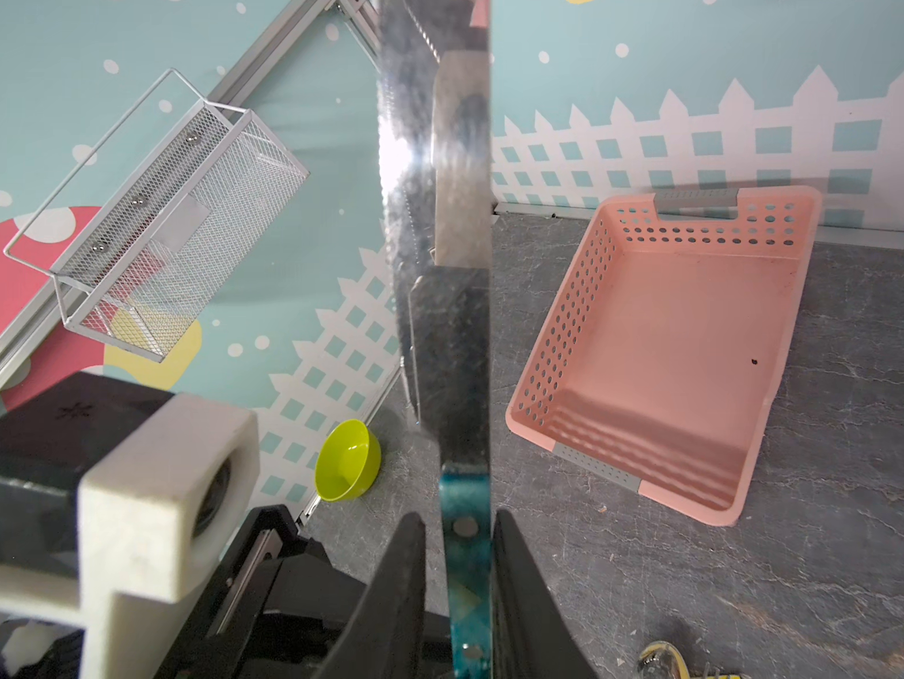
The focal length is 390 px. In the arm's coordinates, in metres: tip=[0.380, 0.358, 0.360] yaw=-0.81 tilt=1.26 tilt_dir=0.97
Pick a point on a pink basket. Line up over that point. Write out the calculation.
Pink basket: at (657, 360)
Where the gripper would land: (686, 638)
Offset right in the picture ≈ 0.057 m (measured in the arm's xy plane; from this camera angle, the point appears left of the landing spot)
Offset up in the picture ≈ 0.227 m
Picture right, in the arm's axes = (cos(yaw), sin(yaw)) = (cos(-0.81), sin(-0.81)) = (0.689, -0.724)
Picture up, in the arm's axes = (-sin(yaw), cos(yaw)) = (0.724, 0.689)
Move = offset right × picture right + offset up × picture up = 0.057 × (0.689, -0.724) + 0.227 × (0.724, 0.689) = (0.204, 0.115) m
Goal = tip + move = (0.380, 0.358) + (0.204, 0.115) = (0.584, 0.473) m
Length of the move = √(0.204² + 0.115²) = 0.234 m
Lined up before moving (within 0.02 m)? 0.234 ≥ 0.02, so no
